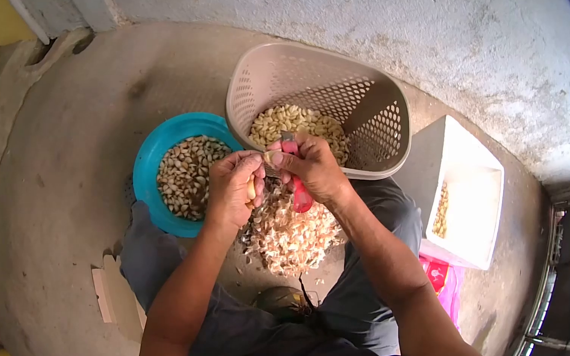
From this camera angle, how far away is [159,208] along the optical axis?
0.668 m

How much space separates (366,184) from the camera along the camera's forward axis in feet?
2.012

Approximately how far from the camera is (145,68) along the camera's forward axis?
85.6cm

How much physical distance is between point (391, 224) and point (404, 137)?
0.843 ft

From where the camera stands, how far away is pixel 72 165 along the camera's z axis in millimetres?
801

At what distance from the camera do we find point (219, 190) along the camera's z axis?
1.074ft

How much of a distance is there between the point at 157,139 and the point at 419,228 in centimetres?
79.0

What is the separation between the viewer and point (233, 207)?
32.6cm

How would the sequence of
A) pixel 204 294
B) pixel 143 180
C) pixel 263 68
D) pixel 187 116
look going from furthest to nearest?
pixel 187 116 → pixel 143 180 → pixel 263 68 → pixel 204 294

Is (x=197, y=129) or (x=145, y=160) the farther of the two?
(x=197, y=129)

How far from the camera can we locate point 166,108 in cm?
84.9

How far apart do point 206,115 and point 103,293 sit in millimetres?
945

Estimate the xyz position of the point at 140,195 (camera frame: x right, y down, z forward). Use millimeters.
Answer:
(-466, 57, 643)

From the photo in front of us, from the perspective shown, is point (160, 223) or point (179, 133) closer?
point (160, 223)

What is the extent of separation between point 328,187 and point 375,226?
0.105m

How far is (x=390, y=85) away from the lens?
0.550 metres

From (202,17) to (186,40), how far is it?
5.76 inches

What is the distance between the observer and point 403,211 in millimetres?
400

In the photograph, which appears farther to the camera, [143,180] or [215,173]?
[143,180]

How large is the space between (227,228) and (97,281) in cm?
94.7

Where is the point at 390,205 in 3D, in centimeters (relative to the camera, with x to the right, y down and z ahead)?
(20.9, 5.3, 42.2)

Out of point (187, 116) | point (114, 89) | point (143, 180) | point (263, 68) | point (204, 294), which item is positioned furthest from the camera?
point (114, 89)

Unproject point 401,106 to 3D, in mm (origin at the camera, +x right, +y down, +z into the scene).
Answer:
(319, -192, 550)
